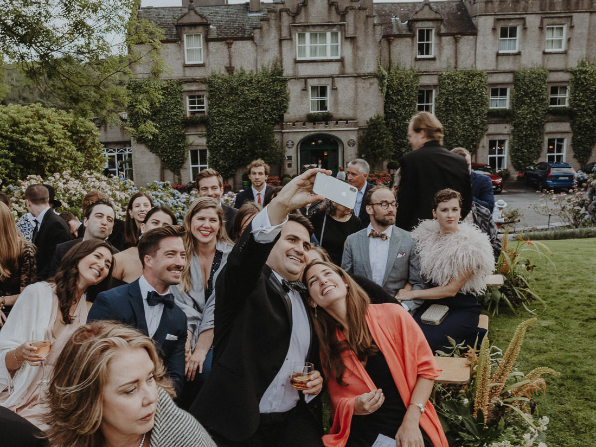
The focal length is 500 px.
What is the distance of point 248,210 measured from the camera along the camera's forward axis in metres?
4.51

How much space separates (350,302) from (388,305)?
271 millimetres

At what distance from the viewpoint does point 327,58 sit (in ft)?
85.8

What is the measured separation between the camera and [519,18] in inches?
1107

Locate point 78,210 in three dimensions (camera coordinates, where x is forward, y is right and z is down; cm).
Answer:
(1089, -496, -29)

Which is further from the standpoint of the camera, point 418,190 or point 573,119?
point 573,119

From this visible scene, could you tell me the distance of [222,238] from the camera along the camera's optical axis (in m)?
4.37

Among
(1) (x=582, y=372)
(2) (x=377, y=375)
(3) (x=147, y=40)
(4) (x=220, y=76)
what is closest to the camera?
(2) (x=377, y=375)

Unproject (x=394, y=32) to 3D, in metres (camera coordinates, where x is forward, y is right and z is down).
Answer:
(27.78, 5.10, -10.27)

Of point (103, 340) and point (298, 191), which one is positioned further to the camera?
point (298, 191)

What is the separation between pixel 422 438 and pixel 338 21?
25.7 metres

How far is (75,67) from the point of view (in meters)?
10.5

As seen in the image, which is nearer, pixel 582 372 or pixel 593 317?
pixel 582 372

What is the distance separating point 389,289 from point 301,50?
76.5 ft

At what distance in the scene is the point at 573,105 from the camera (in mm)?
28806

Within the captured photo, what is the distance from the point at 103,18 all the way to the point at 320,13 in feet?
57.5

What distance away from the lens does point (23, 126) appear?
1279 centimetres

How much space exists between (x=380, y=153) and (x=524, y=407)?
22683 mm

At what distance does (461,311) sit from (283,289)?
91.6 inches

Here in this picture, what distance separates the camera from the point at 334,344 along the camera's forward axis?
3001mm

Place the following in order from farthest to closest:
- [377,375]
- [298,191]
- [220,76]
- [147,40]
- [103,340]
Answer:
[220,76]
[147,40]
[377,375]
[298,191]
[103,340]

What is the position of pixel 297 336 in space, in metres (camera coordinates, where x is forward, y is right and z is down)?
(2.96, -0.01, 0.66)

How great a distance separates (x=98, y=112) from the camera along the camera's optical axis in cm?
1115
